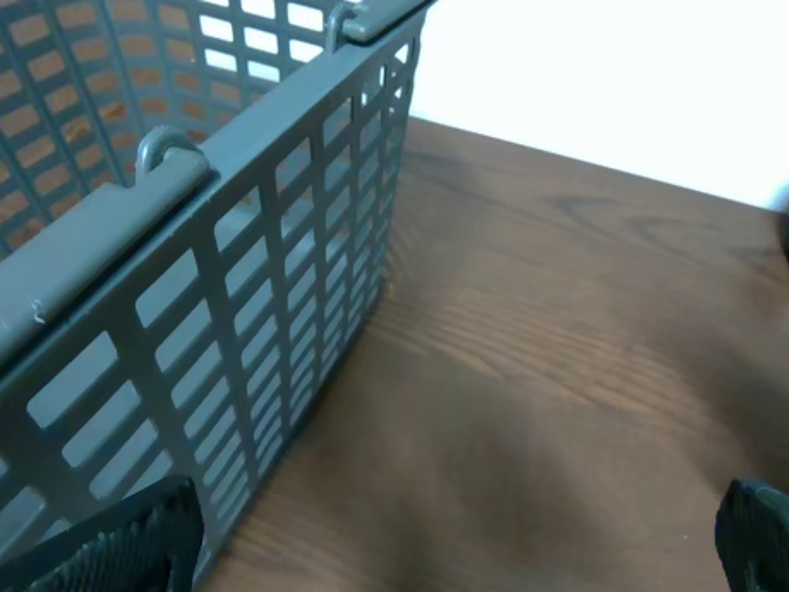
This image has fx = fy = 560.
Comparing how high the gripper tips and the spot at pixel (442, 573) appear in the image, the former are higher.
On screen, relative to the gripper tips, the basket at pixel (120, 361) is higher.
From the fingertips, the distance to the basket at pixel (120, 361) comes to 10.8 cm.
